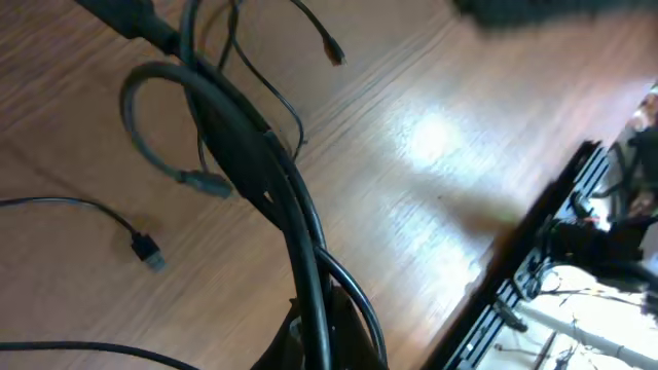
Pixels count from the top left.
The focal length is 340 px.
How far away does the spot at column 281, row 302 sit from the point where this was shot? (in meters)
0.335

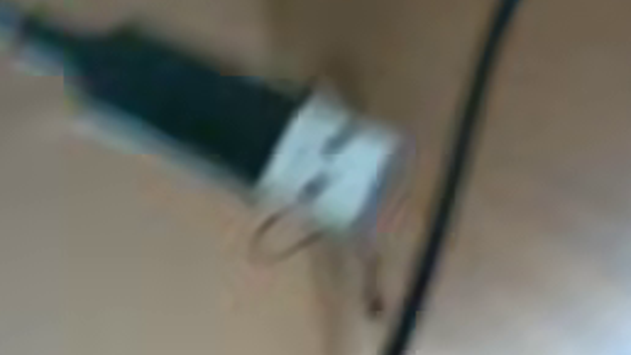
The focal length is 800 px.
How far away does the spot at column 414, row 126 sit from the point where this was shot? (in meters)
0.515

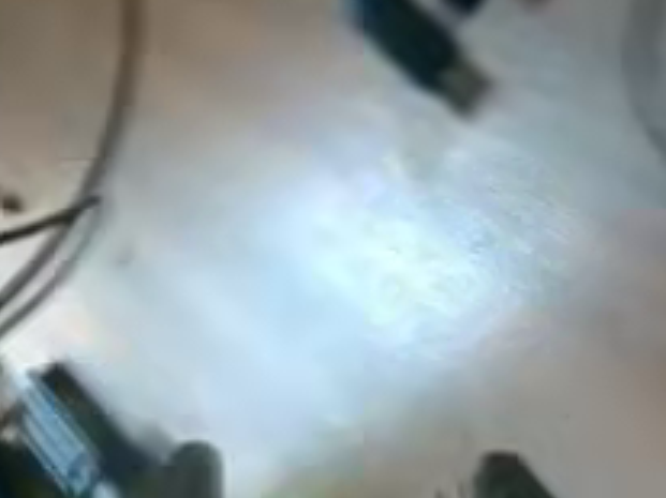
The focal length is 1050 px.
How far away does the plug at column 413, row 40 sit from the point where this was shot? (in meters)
0.378

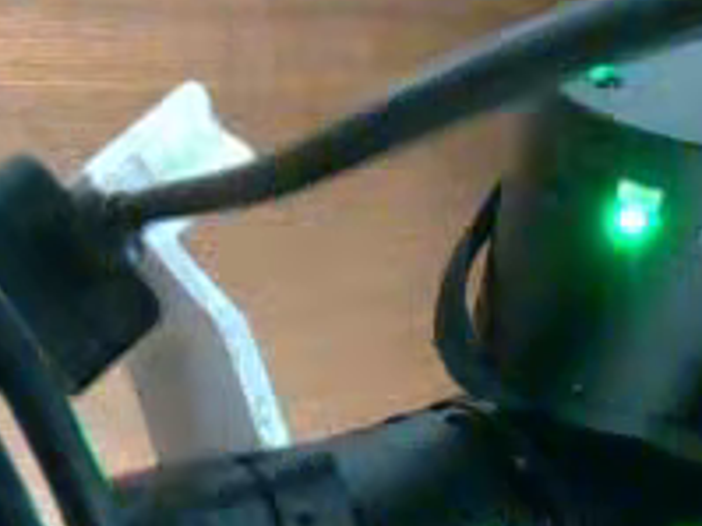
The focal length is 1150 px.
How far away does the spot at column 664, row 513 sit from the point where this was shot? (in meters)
0.241

